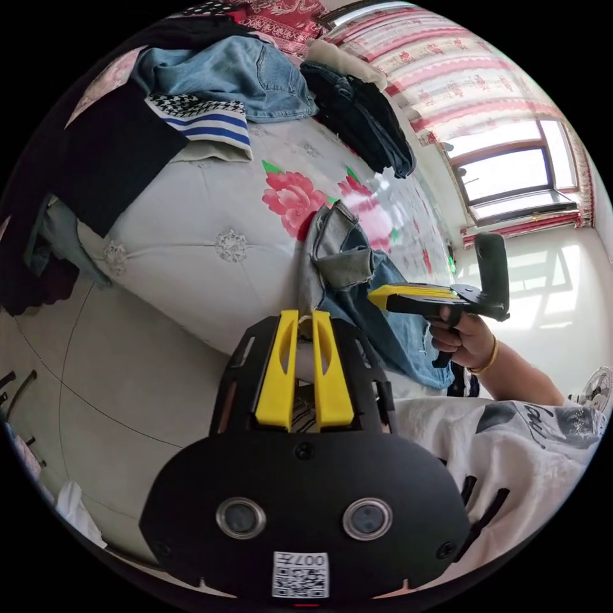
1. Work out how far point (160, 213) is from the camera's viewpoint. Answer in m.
0.110 meters.
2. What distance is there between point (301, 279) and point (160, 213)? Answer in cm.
15.5 centimeters.
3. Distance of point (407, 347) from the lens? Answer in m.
0.354 meters.
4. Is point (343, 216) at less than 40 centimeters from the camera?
Yes.
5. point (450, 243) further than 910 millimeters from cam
Yes.
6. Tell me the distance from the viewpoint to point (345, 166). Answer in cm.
32.4 centimeters.
